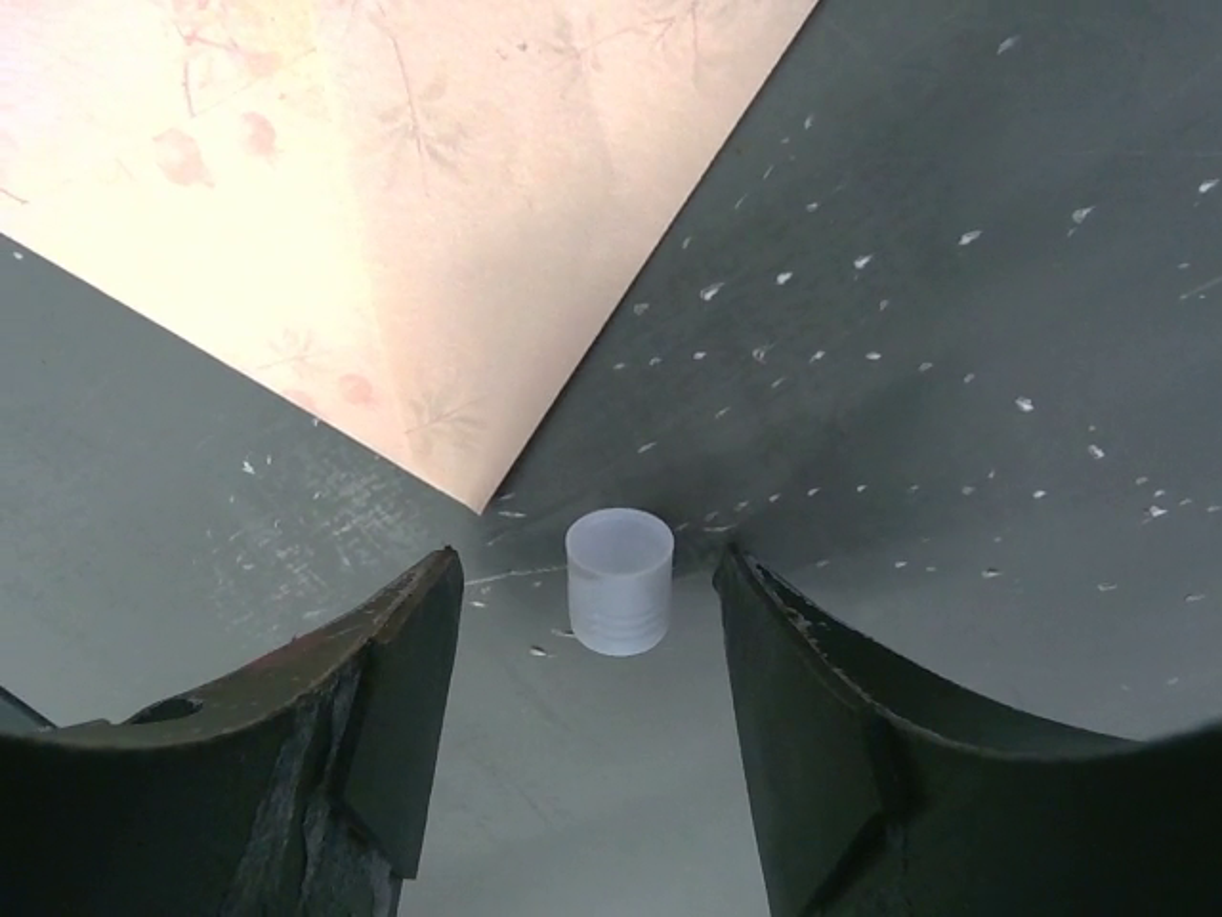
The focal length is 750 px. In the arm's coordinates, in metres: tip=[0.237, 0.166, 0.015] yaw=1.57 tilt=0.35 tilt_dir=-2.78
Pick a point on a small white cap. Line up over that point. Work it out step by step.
Small white cap: pixel (621, 549)
Spot straight below the gripper: (592, 566)
Error right in the image ≈ 0.006 m
Error up in the image ≈ 0.010 m
Image right, in the arm's axes = (cos(yaw), sin(yaw)) = (cos(1.57), sin(1.57)) = (0.001, 1.000)
Image up, in the arm's axes = (-sin(yaw), cos(yaw)) = (-1.000, 0.001)
Move = error right × image right + error up × image up = 0.006 × (0.001, 1.000) + 0.010 × (-1.000, 0.001) = (-0.010, 0.006) m
Goal = tip + move = (0.237, 0.166) + (-0.010, 0.006) = (0.227, 0.172) m
Distance to move = √((-0.010)² + 0.006²) = 0.012 m
Lined up before moving (within 0.02 m)? 0.012 < 0.02, so yes
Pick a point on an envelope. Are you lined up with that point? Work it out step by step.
Envelope: pixel (392, 205)
Spot straight below the gripper: (592, 566)
Error right in the image ≈ -0.033 m
Error up in the image ≈ 0.068 m
Image right, in the arm's axes = (cos(yaw), sin(yaw)) = (cos(1.57), sin(1.57)) = (0.001, 1.000)
Image up, in the arm's axes = (-sin(yaw), cos(yaw)) = (-1.000, 0.001)
Move = error right × image right + error up × image up = -0.033 × (0.001, 1.000) + 0.068 × (-1.000, 0.001) = (-0.068, -0.033) m
Goal = tip + move = (0.237, 0.166) + (-0.068, -0.033) = (0.169, 0.133) m
Distance to move = √((-0.068)² + (-0.033)²) = 0.076 m
Lined up (within 0.02 m)? 0.076 ≥ 0.02, so no
